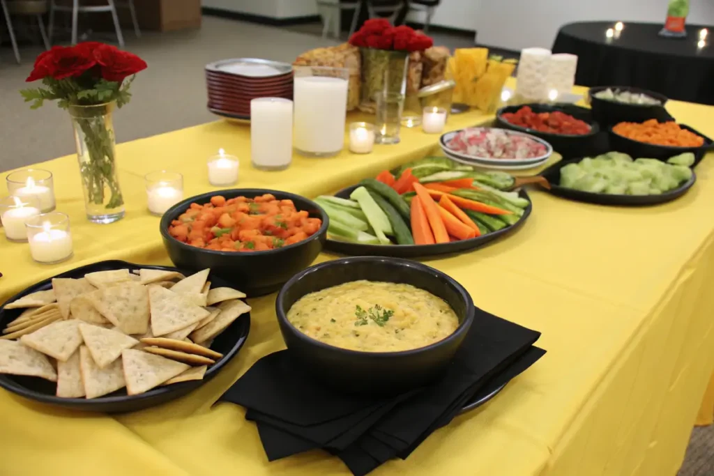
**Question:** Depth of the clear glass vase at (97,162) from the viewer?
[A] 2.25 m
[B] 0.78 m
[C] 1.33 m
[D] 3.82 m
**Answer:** C

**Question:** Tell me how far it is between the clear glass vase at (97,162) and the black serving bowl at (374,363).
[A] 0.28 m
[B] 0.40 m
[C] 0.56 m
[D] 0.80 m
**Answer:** C

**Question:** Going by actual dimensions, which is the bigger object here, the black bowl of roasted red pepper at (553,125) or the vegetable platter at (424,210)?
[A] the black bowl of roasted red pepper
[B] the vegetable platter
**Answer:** B

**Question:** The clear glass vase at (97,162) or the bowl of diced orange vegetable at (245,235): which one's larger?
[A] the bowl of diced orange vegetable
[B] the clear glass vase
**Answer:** A

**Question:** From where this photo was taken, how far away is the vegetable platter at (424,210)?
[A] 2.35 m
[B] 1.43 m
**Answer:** B

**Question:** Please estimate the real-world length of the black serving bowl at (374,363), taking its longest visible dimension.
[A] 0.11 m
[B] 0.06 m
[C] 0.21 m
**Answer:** C

